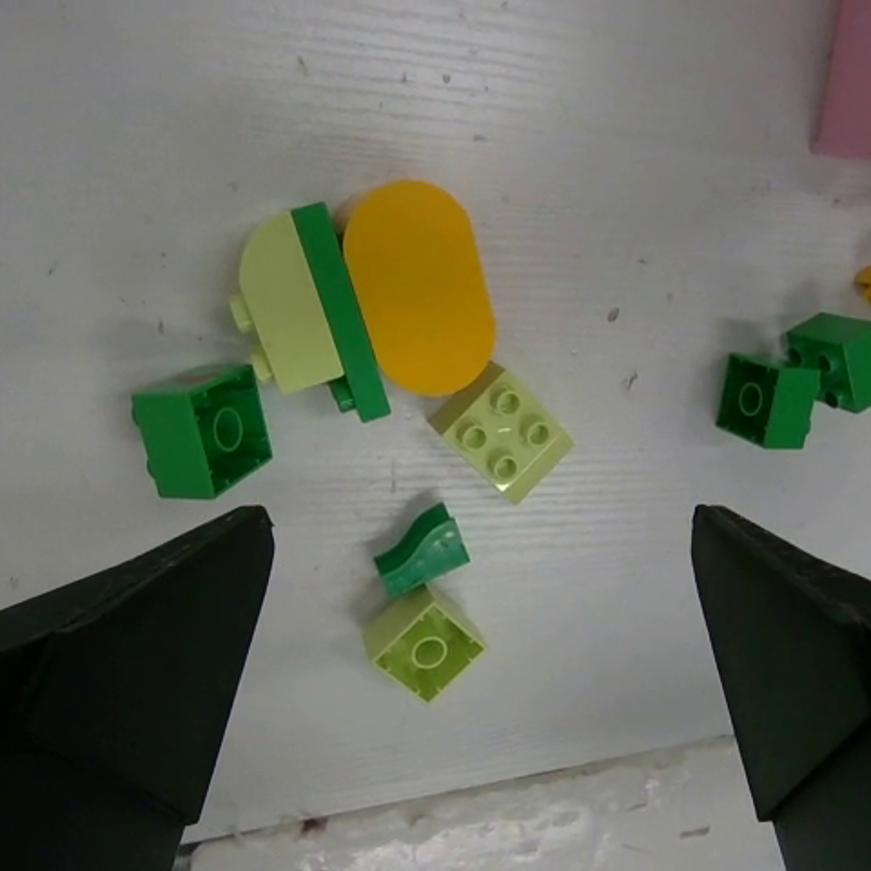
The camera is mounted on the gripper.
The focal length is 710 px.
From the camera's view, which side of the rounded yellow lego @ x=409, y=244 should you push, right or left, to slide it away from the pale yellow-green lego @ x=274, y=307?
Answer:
left
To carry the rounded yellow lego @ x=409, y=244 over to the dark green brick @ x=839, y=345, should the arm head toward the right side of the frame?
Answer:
yes
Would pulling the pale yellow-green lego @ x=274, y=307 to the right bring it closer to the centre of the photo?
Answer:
yes
